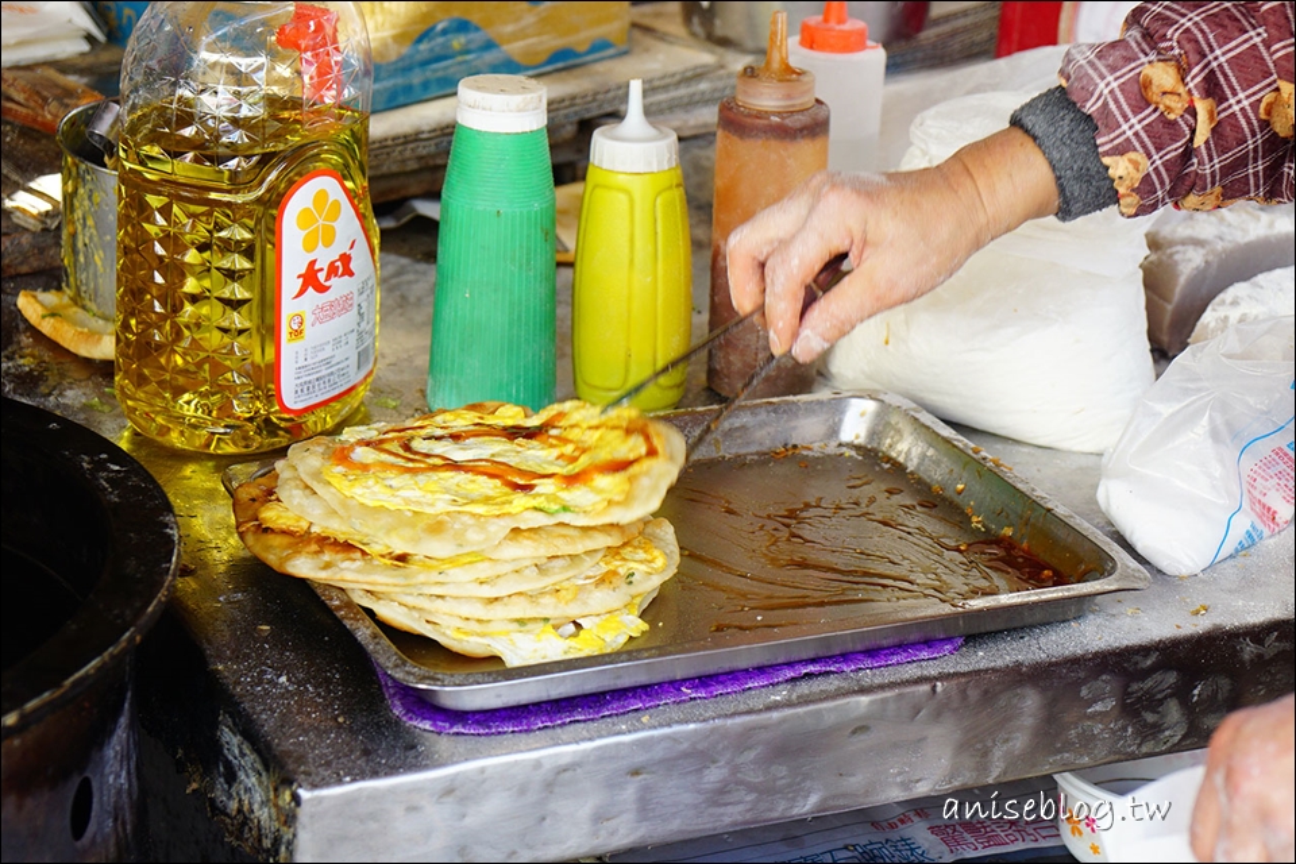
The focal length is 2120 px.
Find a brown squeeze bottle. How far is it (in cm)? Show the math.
Pixel: (752, 184)
Edge pixels: (731, 394), (779, 11)
Apparent span = sqrt((779 - 731)^2 + (394 - 11)^2) = 386 px
Actual span ≈ 24.9 cm
Distance from the camera = focal length * actual span / apparent span = 2120 * 24.9 / 386 = 136.8 cm
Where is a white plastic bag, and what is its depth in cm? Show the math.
Pixel: (1014, 319)
Edge pixels: (917, 119), (1082, 451)
Apparent span = sqrt((1082 - 917)^2 + (451 - 119)^2) = 371 px
Actual span ≈ 24.5 cm
Distance from the camera = focal length * actual span / apparent span = 2120 * 24.5 / 371 = 140.0 cm
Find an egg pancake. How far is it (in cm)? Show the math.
Pixel: (481, 523)
Edge pixels: (238, 515), (671, 531)
Apparent span = sqrt((671 - 238)^2 + (531 - 515)^2) = 433 px
Actual span ≈ 23.4 cm
Distance from the camera = focal length * actual span / apparent span = 2120 * 23.4 / 433 = 114.6 cm
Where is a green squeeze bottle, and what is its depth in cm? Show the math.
Pixel: (497, 253)
Edge pixels: (489, 398), (502, 74)
Apparent span = sqrt((502 - 489)^2 + (398 - 74)^2) = 324 px
Actual span ≈ 20.2 cm
Distance from the camera = focal length * actual span / apparent span = 2120 * 20.2 / 324 = 132.2 cm
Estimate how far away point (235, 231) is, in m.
1.24
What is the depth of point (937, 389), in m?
1.42
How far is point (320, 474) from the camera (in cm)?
116.5
